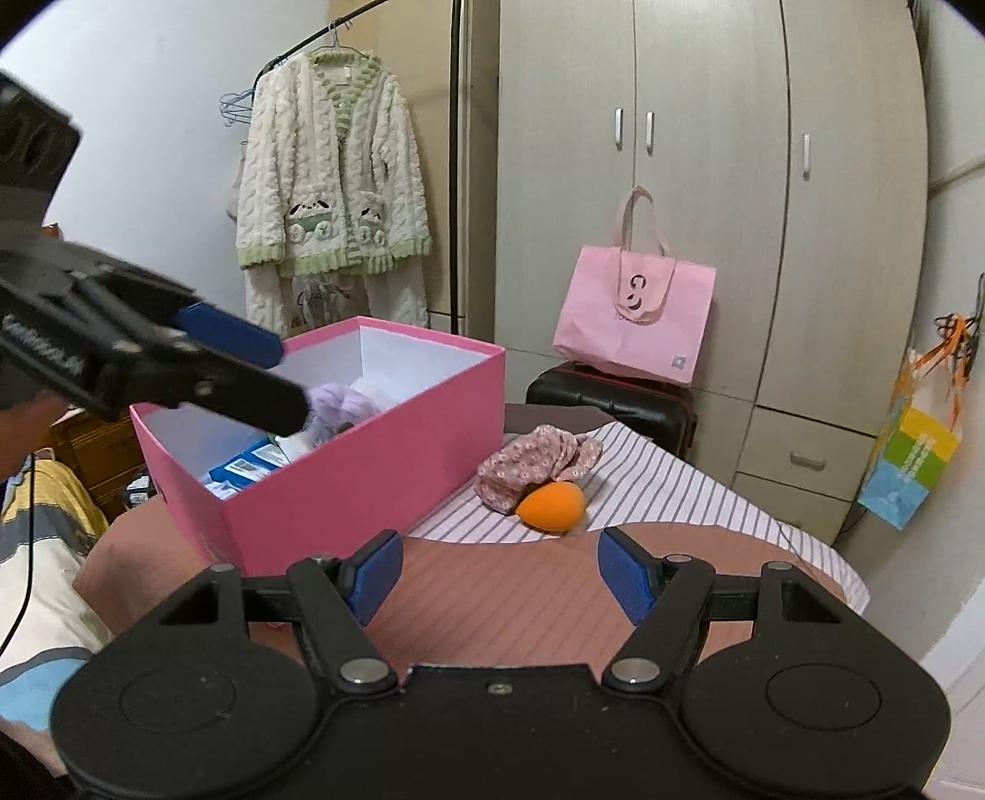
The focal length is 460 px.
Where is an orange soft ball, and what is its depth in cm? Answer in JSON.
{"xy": [551, 506], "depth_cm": 34.9}
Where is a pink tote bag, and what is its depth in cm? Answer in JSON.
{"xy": [635, 320], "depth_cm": 90.3}
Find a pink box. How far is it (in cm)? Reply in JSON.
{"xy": [370, 468], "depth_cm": 29.7}
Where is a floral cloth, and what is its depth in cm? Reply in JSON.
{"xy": [530, 462], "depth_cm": 35.0}
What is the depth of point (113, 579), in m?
0.266
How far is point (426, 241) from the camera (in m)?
1.216
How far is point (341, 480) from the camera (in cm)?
27.7
